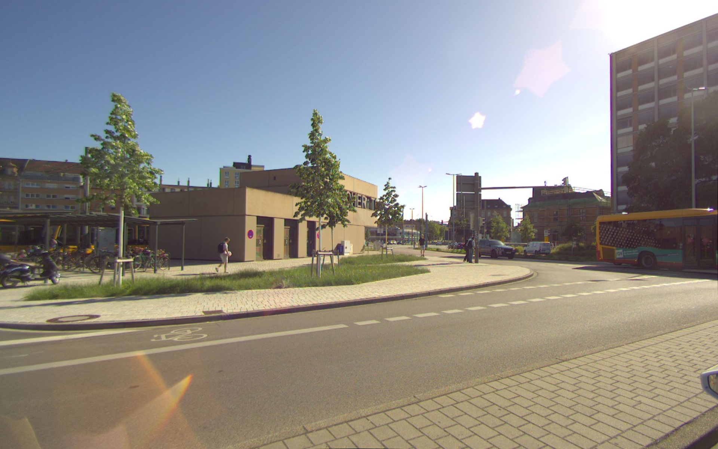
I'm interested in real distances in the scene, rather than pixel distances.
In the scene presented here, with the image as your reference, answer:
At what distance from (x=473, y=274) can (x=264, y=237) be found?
15792mm

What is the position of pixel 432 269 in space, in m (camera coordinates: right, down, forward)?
(3.35, 1.95, 17.60)

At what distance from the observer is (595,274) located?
15.0 metres

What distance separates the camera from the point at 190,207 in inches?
987

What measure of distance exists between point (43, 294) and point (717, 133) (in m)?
54.5

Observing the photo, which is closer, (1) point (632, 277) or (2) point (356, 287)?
(2) point (356, 287)

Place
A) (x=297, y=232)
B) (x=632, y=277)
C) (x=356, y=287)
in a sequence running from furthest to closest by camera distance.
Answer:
(x=297, y=232)
(x=632, y=277)
(x=356, y=287)

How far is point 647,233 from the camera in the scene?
2104 centimetres

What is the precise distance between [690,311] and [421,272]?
30.4ft

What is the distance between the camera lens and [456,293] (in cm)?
987

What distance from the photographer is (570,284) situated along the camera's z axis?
456 inches

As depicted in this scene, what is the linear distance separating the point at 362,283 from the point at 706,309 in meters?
8.05

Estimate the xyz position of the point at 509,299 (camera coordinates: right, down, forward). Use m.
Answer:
(3.51, 1.66, 8.76)

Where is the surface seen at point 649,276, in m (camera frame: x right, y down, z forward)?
(11.15, 1.84, 14.26)

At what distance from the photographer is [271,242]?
2577 centimetres

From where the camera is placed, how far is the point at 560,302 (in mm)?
8297

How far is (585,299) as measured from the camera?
8.72 meters

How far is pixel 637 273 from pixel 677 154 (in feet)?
119

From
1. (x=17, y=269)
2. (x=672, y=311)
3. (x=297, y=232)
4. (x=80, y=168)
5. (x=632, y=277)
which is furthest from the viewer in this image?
(x=297, y=232)

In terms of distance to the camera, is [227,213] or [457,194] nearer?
[227,213]

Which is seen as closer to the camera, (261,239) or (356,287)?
(356,287)

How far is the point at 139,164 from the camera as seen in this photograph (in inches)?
447

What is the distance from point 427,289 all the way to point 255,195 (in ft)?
55.6
